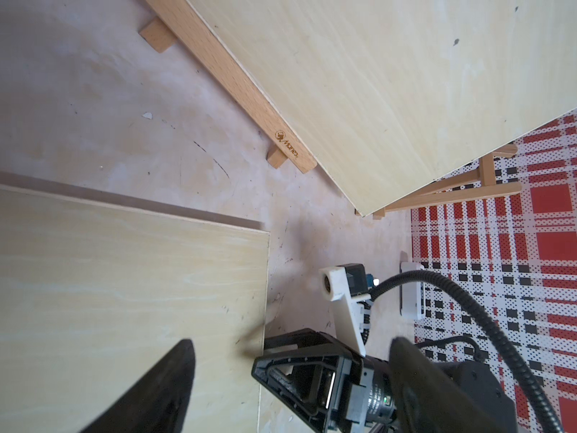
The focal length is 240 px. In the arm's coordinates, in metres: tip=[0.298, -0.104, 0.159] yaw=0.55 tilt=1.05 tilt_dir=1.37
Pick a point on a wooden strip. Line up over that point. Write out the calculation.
Wooden strip: pixel (272, 122)
Spot straight below the gripper: (148, 314)
Error right in the image ≈ 0.070 m
Error up in the image ≈ 0.161 m
Image right, in the arm's axes = (cos(yaw), sin(yaw)) = (cos(0.55), sin(0.55)) = (0.853, 0.523)
Image up, in the arm's axes = (-sin(yaw), cos(yaw)) = (-0.523, 0.853)
Move = error right · image right + error up · image up = 0.070 · (0.853, 0.523) + 0.161 · (-0.523, 0.853) = (-0.024, 0.174) m
Goal = tip + move = (0.298, -0.104) + (-0.024, 0.174) = (0.274, 0.070) m
Distance to move = √((-0.024)² + 0.174²) = 0.176 m
Lined up before moving (within 0.02 m)? 0.176 ≥ 0.02, so no
